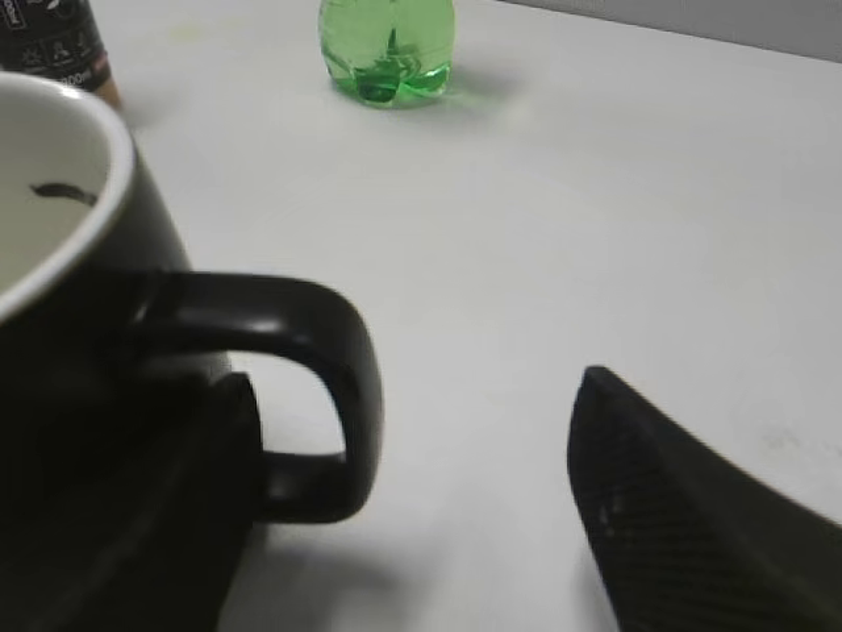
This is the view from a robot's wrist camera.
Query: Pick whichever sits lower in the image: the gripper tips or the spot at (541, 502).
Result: The spot at (541, 502).
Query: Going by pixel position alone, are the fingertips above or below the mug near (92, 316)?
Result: Below.
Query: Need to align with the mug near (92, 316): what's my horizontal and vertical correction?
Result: Left 41 mm and up 37 mm.
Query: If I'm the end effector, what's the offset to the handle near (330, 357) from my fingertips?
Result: Left 13 mm, up 26 mm and back 19 mm.
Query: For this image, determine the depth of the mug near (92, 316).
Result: Approx. 82 mm.
